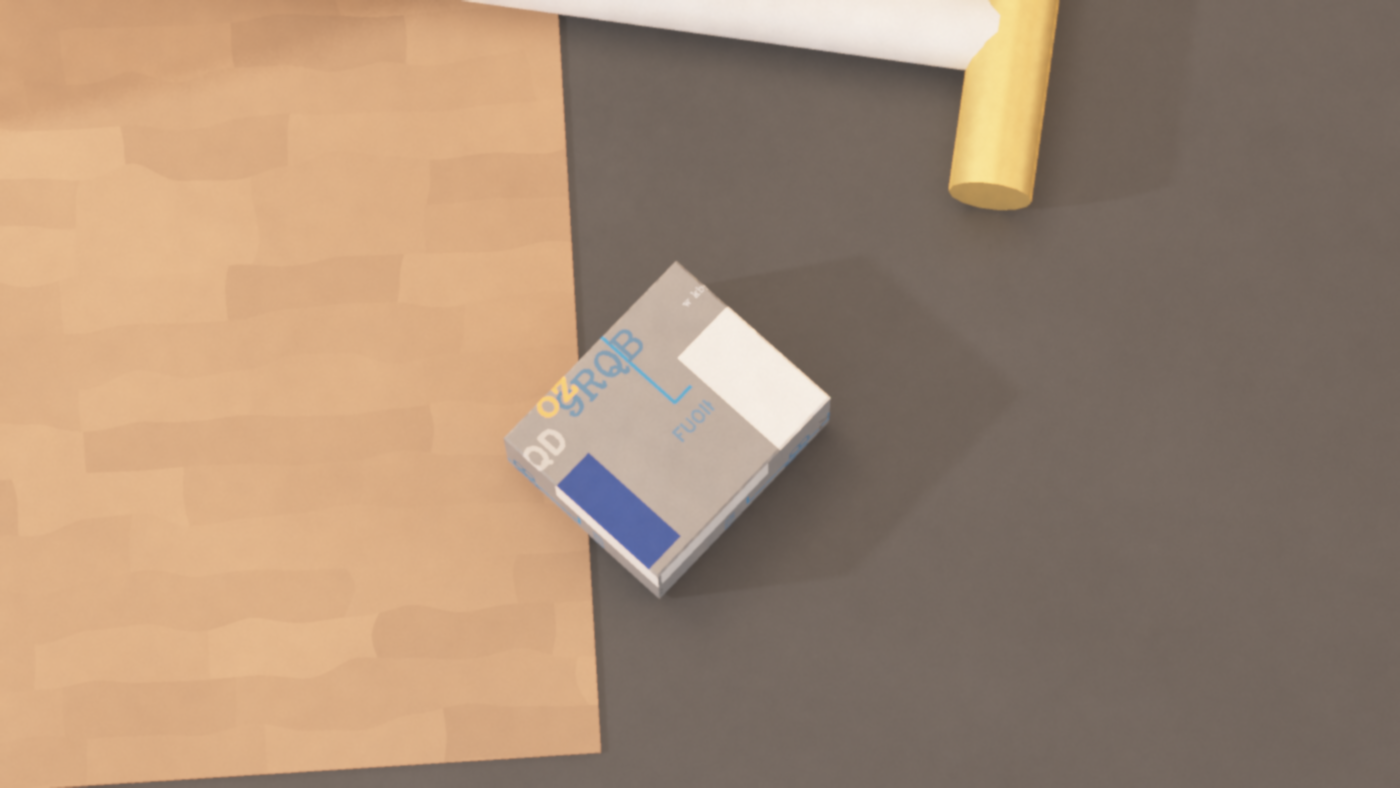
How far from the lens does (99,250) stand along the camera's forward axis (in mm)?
1485

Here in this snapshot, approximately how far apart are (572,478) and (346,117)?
0.155 m

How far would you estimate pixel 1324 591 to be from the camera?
145.1 cm

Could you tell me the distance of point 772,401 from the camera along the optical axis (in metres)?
1.437

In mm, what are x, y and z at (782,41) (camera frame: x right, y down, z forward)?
(27, -115, 1487)

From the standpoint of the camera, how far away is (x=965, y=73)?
1.484 metres

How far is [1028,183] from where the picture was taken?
4.811 ft

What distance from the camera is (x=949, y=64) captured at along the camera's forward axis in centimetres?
148.4

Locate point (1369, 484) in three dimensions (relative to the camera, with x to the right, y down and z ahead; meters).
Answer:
(0.215, 0.029, 1.460)

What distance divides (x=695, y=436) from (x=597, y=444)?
0.031 m

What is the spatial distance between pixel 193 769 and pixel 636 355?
192mm

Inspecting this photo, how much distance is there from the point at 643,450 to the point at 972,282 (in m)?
0.128

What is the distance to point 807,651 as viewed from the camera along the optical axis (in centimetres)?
144.7

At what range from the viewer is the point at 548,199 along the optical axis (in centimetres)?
148.8

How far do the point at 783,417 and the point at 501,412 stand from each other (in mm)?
96

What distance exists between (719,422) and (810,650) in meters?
0.079

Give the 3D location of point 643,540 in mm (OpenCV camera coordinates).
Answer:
(-18, 46, 1425)

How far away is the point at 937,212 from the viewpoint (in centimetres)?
148.6
